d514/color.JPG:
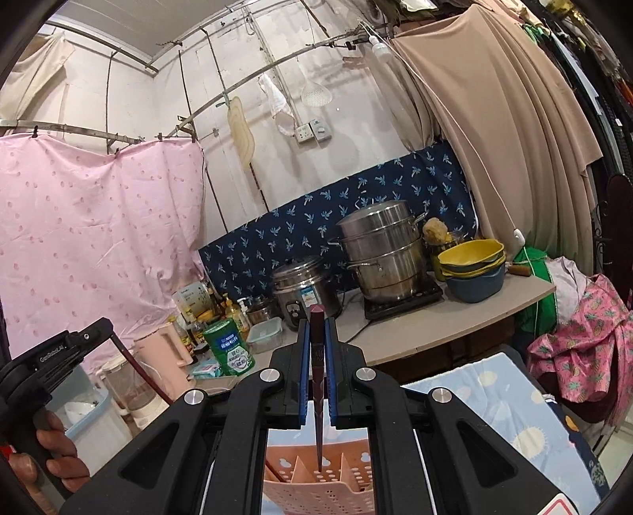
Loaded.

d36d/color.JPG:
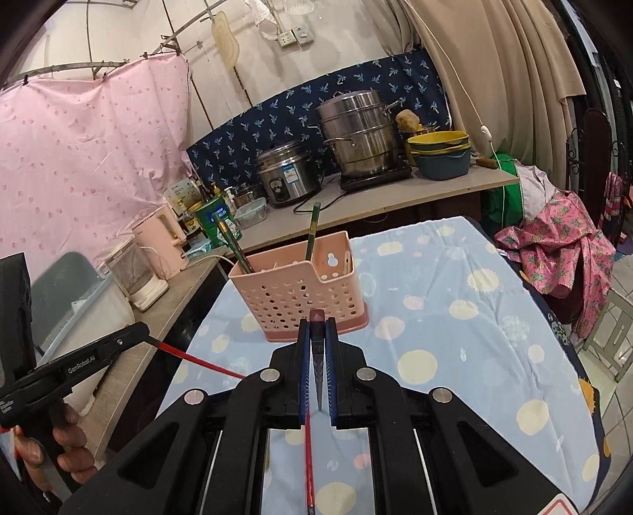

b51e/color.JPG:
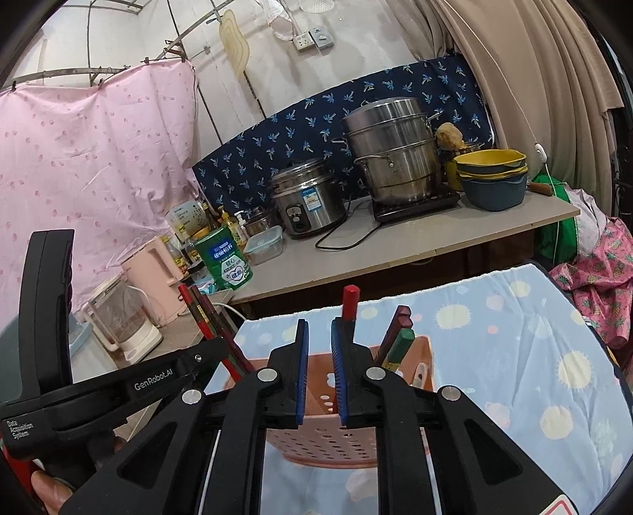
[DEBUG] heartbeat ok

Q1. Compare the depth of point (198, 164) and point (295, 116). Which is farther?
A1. point (198, 164)

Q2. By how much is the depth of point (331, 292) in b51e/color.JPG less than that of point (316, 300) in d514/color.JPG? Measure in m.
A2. 0.290

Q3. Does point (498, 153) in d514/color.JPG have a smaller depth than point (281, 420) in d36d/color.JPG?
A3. no

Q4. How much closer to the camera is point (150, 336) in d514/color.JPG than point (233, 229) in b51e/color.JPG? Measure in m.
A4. 0.410

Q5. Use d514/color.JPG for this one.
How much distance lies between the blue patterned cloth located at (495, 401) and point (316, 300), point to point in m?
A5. 0.720

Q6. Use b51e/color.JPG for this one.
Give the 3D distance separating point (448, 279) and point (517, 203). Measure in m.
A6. 0.322

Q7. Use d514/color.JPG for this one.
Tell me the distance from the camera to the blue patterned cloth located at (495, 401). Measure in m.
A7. 0.320

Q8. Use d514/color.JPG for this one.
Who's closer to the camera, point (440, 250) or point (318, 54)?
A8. point (440, 250)

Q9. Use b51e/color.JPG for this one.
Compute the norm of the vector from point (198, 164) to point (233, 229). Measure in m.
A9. 0.459

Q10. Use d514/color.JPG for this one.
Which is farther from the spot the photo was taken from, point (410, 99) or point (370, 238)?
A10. point (410, 99)

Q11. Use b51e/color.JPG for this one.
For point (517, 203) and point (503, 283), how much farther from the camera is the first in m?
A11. 0.157

